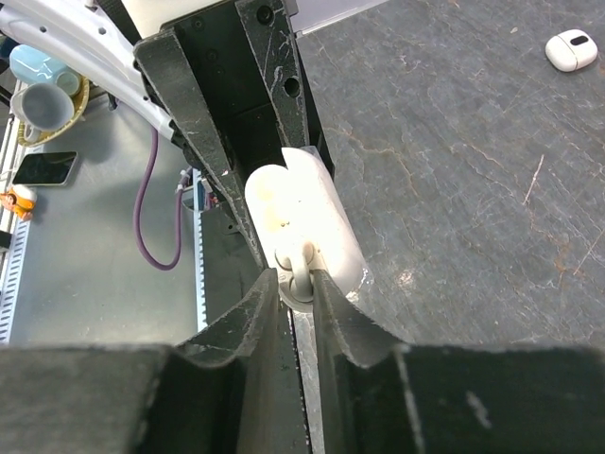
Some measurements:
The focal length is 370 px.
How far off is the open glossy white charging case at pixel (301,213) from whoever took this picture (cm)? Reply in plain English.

Approximately 15.5 cm.

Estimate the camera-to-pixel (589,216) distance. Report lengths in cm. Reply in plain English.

39.1 cm from the camera.

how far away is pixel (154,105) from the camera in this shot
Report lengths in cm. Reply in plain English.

Close to 40.5 cm.

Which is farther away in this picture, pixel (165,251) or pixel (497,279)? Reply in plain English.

That would be pixel (165,251).

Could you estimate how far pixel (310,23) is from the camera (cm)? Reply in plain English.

It's roughly 66.5 cm from the lens.

